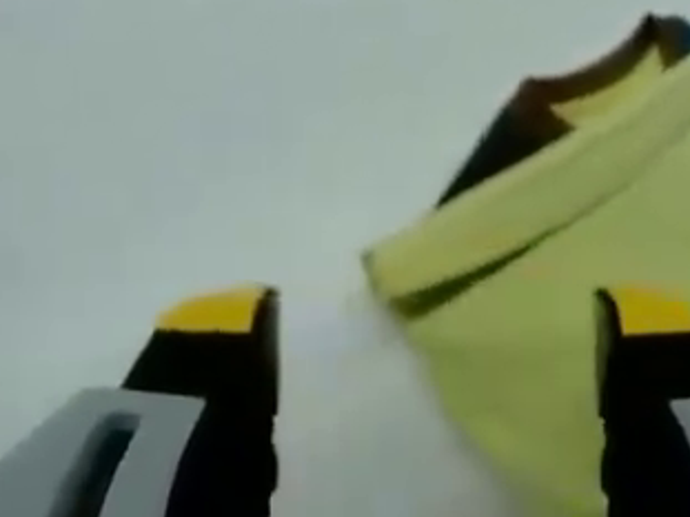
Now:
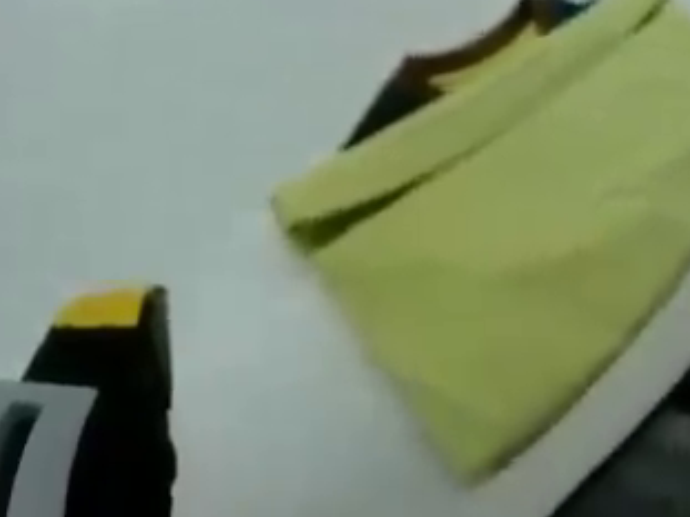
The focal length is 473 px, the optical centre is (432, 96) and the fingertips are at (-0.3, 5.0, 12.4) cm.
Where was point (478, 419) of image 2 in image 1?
[575, 509]
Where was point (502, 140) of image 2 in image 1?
[632, 194]
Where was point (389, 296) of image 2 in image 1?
[500, 379]
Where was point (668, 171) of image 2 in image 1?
out of view
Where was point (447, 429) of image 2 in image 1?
out of view
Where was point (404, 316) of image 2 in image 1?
[516, 403]
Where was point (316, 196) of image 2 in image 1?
[423, 259]
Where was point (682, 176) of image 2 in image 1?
out of view
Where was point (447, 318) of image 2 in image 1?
[562, 405]
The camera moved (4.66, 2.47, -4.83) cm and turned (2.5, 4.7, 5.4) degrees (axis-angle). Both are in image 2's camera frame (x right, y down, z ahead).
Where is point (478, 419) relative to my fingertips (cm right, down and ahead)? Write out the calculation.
In image 1: (575, 509)
Lens distortion: too large to triangulate
Estimated depth ≈ 17.7 cm
Right of the camera ≈ 2.1 cm
Down from the camera ≈ 14.6 cm
Offset = (right, down, depth) - fingertips = (2.1, 14.6, 17.7) - (-0.3, 5.0, 12.4) = (2.4, 9.6, 5.3) cm
Would the fingertips close on that exact spot? no
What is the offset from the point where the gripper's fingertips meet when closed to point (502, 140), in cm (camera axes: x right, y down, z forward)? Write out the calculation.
In image 1: (632, 194)
Lens distortion: too large to triangulate
Estimated depth ≈ 28.2 cm
Right of the camera = (x - centre x) * depth / focal length = (502 - 432) * 28.2 / 473 = 4.2 cm
Down from the camera = (y - centre y) * depth / focal length = (140 - 96) * 28.2 / 473 = 2.6 cm
Offset = (right, down, depth) - fingertips = (4.2, 2.6, 28.2) - (-0.3, 5.0, 12.4) = (4.5, -2.4, 15.8) cm
Would the fingertips close on that exact spot? no
